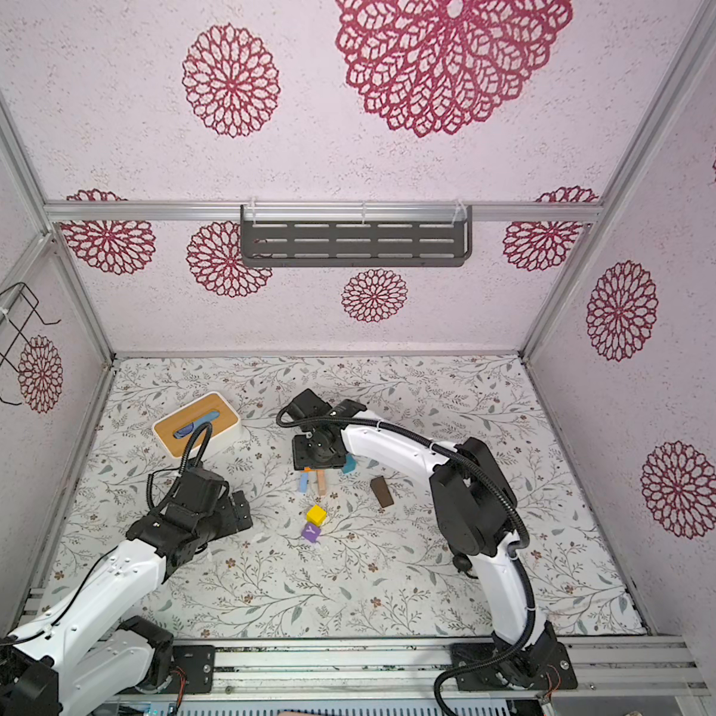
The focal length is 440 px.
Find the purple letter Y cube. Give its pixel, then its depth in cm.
(310, 531), 90.3 cm
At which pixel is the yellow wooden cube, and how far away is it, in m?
(317, 516), 0.921 m
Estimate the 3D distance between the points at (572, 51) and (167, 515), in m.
1.011
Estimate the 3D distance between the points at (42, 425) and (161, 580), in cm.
58.0
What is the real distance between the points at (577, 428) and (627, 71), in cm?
72.5
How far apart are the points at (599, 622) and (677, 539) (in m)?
0.205
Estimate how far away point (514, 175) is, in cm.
91.2
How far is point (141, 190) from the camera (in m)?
0.930
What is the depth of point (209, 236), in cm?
101.1
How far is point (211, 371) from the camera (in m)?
1.205
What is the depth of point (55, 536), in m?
0.929
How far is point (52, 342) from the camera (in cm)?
101.8
